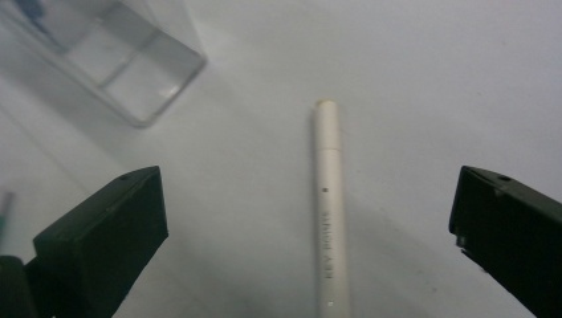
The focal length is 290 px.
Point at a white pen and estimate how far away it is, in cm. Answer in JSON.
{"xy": [329, 126], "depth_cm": 14.3}
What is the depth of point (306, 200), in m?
0.142
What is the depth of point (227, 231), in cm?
14.0
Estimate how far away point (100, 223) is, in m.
0.062
